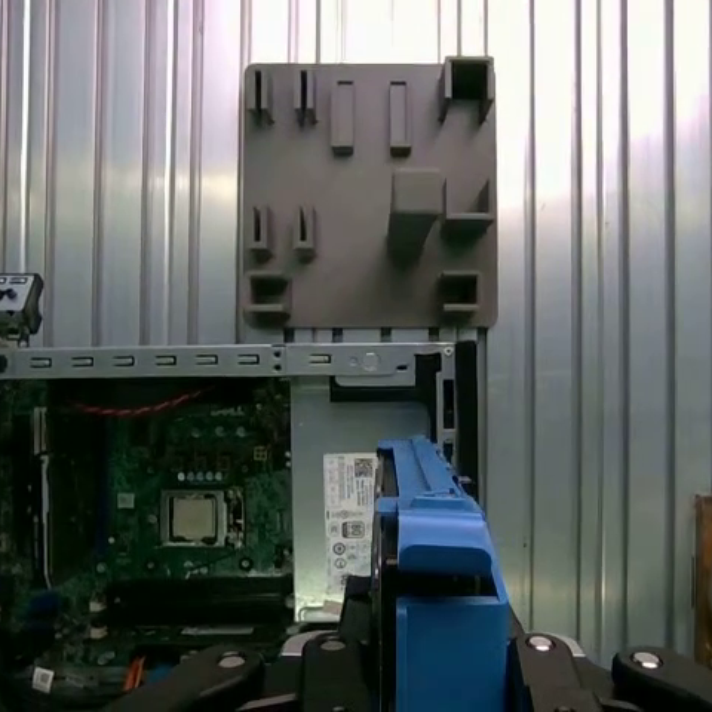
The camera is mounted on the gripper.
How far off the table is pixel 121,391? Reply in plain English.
Pixel 121,391 is 15.9 cm above the table.
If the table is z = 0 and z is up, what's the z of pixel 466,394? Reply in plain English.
Measured up from the table, pixel 466,394 is at 17.0 cm.
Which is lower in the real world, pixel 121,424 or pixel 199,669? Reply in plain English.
The one that's lower is pixel 121,424.
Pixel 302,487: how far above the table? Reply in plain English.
Pixel 302,487 is 15.8 cm above the table.
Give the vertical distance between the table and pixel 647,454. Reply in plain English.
Pixel 647,454 is 0.0 cm above the table.
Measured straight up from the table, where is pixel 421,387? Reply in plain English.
Measured up from the table, pixel 421,387 is at 16.7 cm.
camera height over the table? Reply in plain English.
The camera is 48.4 cm above the table.
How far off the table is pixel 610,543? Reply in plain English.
Relative to the table, the height of pixel 610,543 is 0.0 cm.
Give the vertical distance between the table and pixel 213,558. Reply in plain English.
Relative to the table, the height of pixel 213,558 is 2.0 cm.
